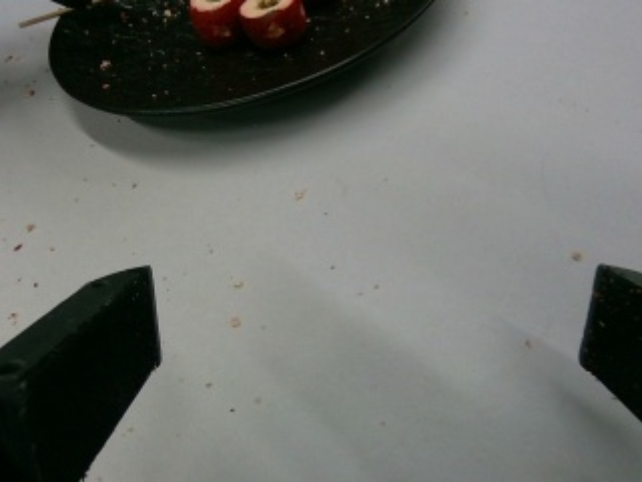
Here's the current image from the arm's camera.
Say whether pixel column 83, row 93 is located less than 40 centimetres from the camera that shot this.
yes
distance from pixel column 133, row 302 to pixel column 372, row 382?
~6.5 centimetres
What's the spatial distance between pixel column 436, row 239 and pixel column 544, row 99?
~7.5 centimetres
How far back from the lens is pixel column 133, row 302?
~8.2 centimetres
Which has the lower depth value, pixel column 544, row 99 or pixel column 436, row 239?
pixel column 436, row 239
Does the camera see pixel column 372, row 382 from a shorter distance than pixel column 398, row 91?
yes
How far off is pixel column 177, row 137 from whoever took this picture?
~19.4 centimetres
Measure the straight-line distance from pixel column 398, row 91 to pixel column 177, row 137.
~9.8 centimetres
